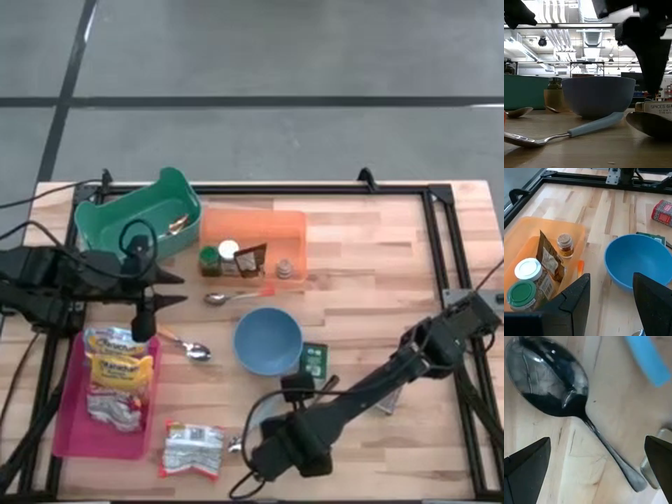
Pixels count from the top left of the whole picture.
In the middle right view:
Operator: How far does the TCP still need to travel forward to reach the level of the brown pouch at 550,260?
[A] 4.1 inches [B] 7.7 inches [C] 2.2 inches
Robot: B
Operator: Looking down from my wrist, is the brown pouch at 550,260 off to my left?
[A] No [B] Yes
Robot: B
